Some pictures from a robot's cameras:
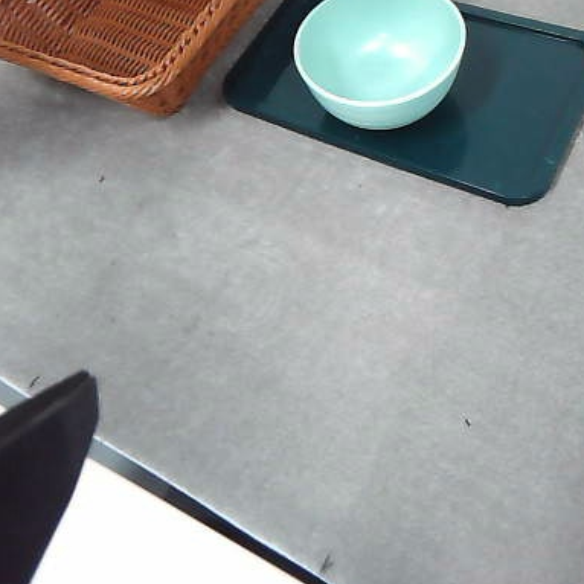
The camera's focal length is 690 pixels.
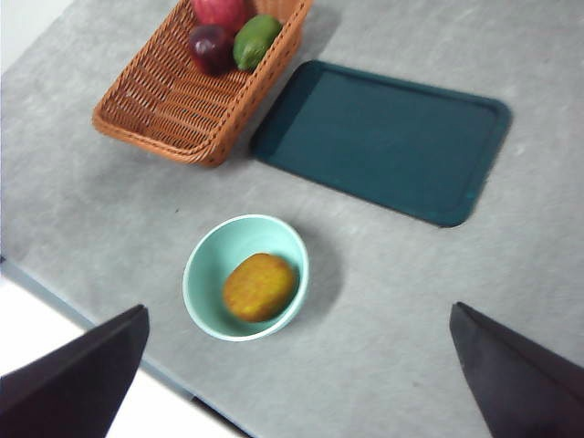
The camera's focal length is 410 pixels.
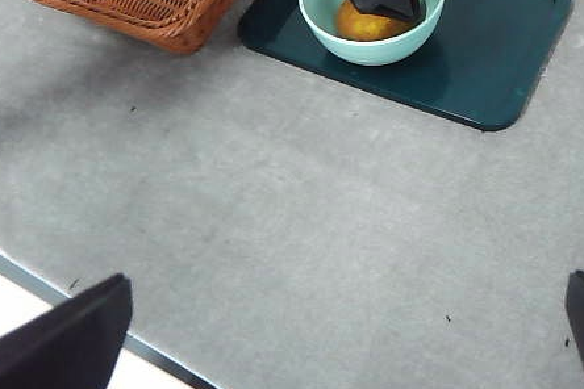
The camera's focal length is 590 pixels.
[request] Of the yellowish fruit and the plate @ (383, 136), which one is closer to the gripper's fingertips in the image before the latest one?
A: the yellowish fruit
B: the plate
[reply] A
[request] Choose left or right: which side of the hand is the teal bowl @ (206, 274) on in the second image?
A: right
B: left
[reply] B
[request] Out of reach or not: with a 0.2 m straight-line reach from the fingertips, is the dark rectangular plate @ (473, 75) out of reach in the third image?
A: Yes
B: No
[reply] A
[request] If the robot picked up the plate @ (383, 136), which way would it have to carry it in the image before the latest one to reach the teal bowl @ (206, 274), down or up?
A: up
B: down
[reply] B
